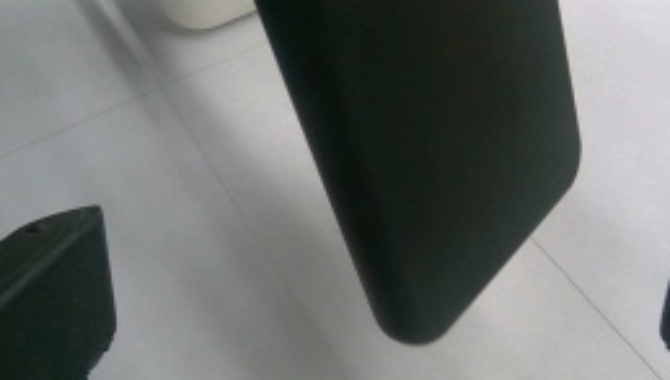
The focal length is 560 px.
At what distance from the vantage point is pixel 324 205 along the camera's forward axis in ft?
0.761

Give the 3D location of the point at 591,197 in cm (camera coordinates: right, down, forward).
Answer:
(10.6, 0.3, 23.3)

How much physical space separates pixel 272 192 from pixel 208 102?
5.9cm

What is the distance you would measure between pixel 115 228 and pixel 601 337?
19.0 centimetres

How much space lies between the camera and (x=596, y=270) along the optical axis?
216mm

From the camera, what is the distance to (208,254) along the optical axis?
22.0cm

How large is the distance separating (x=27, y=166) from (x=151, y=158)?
0.054 m

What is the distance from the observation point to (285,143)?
0.248 m

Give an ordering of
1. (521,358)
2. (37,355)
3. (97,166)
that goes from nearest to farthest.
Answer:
(37,355) < (521,358) < (97,166)

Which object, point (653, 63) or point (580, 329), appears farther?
point (653, 63)

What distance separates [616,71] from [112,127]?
0.239m

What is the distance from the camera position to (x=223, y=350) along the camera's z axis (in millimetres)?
200

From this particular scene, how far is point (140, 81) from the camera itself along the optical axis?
10.55 inches

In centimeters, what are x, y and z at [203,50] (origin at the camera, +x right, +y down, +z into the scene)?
(-6.5, -6.9, 27.8)

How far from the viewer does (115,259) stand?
0.718 feet

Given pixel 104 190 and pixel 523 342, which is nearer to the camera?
pixel 523 342

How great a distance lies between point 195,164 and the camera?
24.3cm

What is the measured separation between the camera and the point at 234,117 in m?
0.256

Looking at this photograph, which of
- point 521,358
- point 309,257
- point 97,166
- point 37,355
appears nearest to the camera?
point 37,355

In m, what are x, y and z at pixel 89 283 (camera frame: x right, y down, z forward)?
(-0.038, 0.015, 0.087)

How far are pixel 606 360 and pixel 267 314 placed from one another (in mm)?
122

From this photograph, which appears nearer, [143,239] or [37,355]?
[37,355]

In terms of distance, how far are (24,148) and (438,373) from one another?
0.199m
